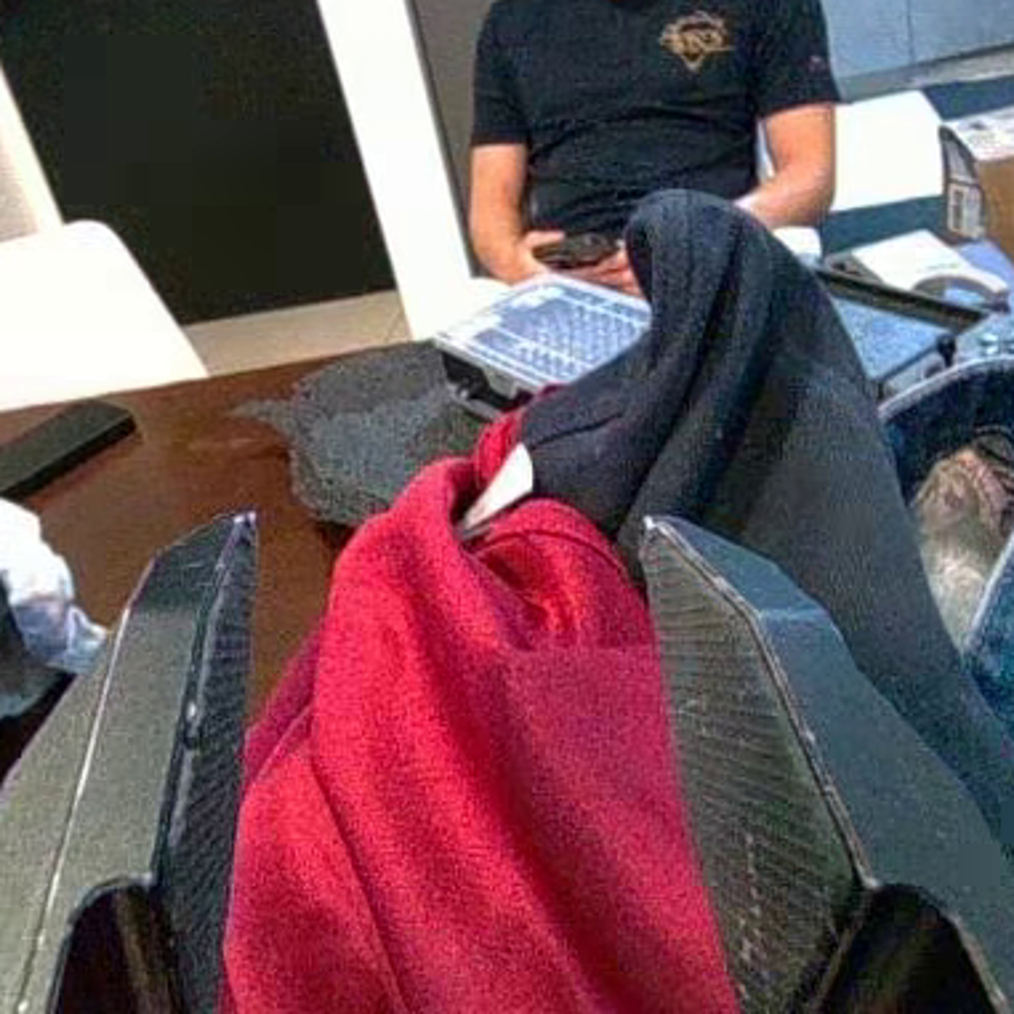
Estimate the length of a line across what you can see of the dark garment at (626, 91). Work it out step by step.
Real size ≈ 42.5 cm
Edges: (474, 124), (825, 49)
Size in pixels = sqrt((825 - 474)^2 + (124 - 49)^2) = 359 px
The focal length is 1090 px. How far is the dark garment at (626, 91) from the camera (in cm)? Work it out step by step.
Depth = focal length * real size / size in pixels = 1090 * 42.5 / 359 = 129.0 cm
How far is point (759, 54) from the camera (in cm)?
124.7
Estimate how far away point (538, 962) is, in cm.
14.9
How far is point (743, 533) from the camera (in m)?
0.209
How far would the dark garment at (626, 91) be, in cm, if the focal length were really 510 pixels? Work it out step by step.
Depth = focal length * real size / size in pixels = 510 * 42.5 / 359 = 60.4 cm
